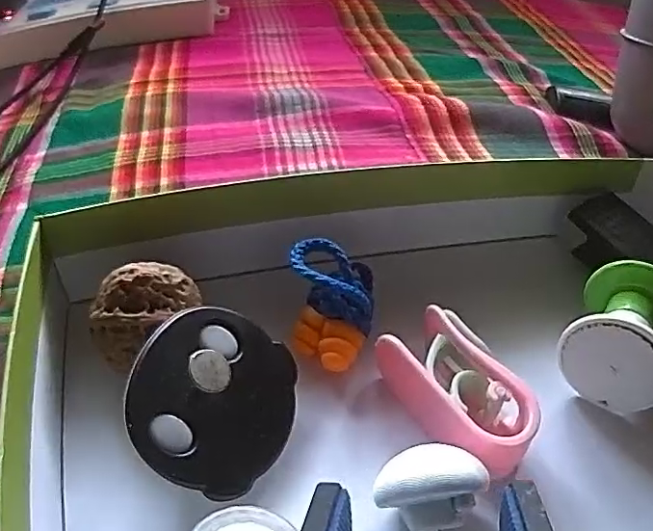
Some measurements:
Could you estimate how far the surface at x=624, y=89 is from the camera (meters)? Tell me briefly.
The surface at x=624, y=89 sits about 0.249 meters away.
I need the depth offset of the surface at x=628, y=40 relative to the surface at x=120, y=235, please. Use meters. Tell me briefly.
Around 0.070 meters, I think.
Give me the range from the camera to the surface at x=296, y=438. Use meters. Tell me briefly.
Close to 0.147 meters.
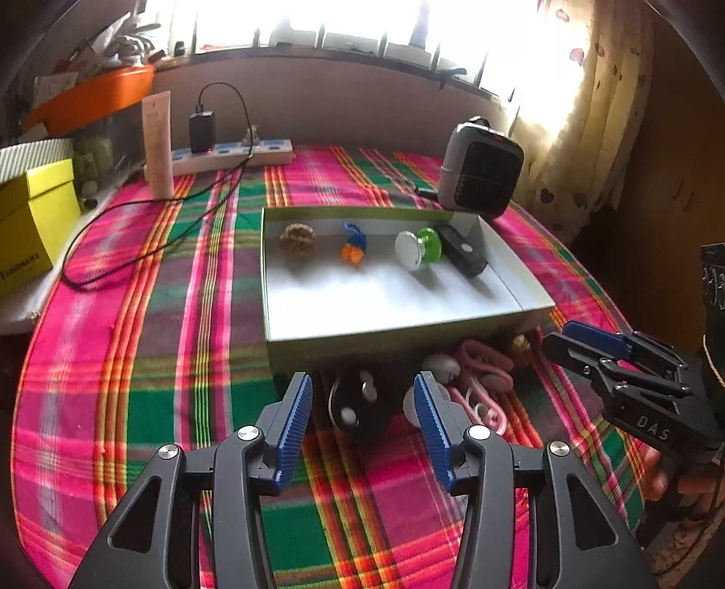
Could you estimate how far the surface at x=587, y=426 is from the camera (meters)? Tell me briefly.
The surface at x=587, y=426 sits about 0.169 meters away.
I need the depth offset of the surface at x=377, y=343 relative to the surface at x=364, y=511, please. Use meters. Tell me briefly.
Around 0.045 meters, I think.
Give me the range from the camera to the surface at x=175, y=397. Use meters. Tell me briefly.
Close to 0.138 meters.
